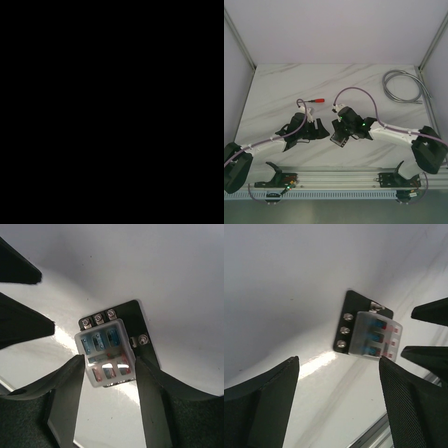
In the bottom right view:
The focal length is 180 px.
**Question:** What distance along the pointing axis separates the jaws from the fuse box at pixel (354,302)?
a) 2 centimetres b) 4 centimetres c) 18 centimetres d) 8 centimetres
**Answer:** d)

**Question:** So if I just push forward from here, do I pass within 1 centimetre of the fuse box at pixel (354,302)?
a) No b) Yes
**Answer:** a)

